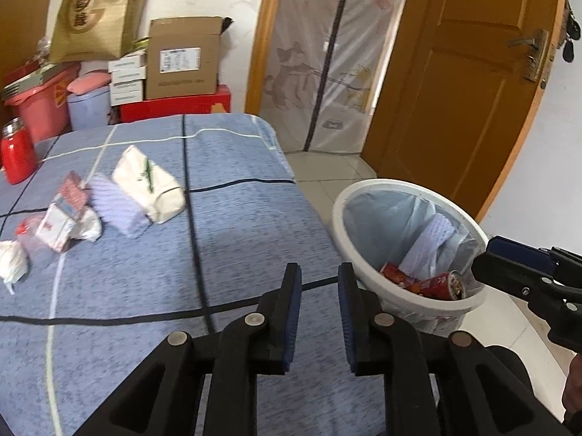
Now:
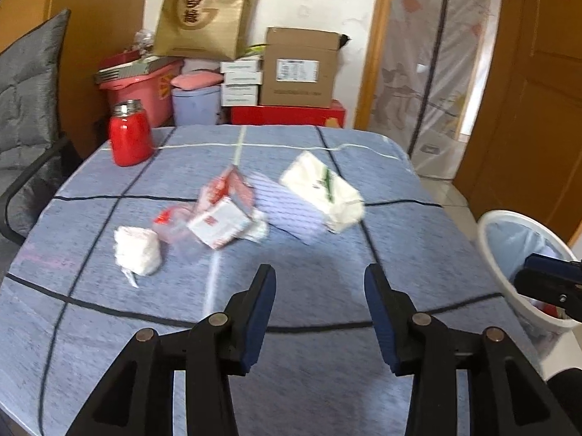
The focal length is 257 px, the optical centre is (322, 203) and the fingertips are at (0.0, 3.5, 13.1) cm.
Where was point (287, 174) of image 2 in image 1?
[117, 171]
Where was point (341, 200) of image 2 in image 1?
[160, 190]
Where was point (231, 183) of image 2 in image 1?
[62, 189]
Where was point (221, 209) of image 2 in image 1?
[51, 215]
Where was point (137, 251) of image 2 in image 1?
[6, 262]
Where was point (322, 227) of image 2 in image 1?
[143, 219]
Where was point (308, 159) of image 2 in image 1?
[131, 154]
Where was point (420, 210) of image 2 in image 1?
[259, 188]
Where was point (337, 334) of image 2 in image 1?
[142, 326]
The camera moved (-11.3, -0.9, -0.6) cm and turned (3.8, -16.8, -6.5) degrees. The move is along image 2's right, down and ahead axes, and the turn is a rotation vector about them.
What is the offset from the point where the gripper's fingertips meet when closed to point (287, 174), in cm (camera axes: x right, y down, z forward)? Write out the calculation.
Same point in image 1: (117, 171)
Lens distortion: too large to triangulate
Estimated depth ≈ 27.9 cm
Right of the camera = (x - centre x) × depth / focal length = (287 - 322) × 27.9 / 257 = -3.8 cm
Down from the camera = (y - centre y) × depth / focal length = (174 - 203) × 27.9 / 257 = -3.1 cm
From the fingertips = (right, down, depth) - fingertips = (-3.8, -3.1, 27.9) - (0.0, 3.5, 13.1) = (-3.8, -6.6, 14.8) cm
Would closing now pinch that exact spot? no
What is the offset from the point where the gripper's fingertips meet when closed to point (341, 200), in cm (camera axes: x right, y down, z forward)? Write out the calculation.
Same point in image 1: (160, 190)
Lens distortion: too large to triangulate
Estimated depth ≈ 26.6 cm
Right of the camera = (x - centre x) × depth / focal length = (341 - 322) × 26.6 / 257 = 2.0 cm
Down from the camera = (y - centre y) × depth / focal length = (200 - 203) × 26.6 / 257 = -0.3 cm
From the fingertips = (right, down, depth) - fingertips = (2.0, -0.3, 26.6) - (0.0, 3.5, 13.1) = (2.0, -3.8, 13.5) cm
Would closing now pinch that exact spot? no
